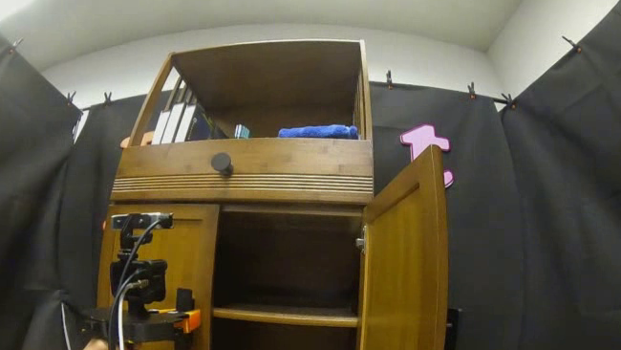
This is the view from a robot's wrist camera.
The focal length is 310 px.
1. How distant is the cabinet @ (248,169) from the point at (435,225)? Roughly is fine. Write numbers in words.
Forty-three centimetres
2. How distant is the point at (264,104) from the point at (436,235)? Roughly is fine. Write numbers in words.
One hundred four centimetres
3. How distant is the point at (553,254) from the point at (340,84)? Roughly is fine. Write numbers in words.
One hundred three centimetres
4. How distant is the point at (136,105) from the point at (453,166)? Roughly is fine. Write numbers in words.
One hundred forty-three centimetres
5. Please tell me the depth of the cabinet @ (248,169) as seen from the camera. Roughly is fine. Write numbers in words.
Sixty-two centimetres
6. The point at (435,225) vs the point at (553,254), which is nearer the lens?
The point at (435,225)
7. which of the point at (340,84) and the point at (136,105) does the camera see from farther away
The point at (136,105)
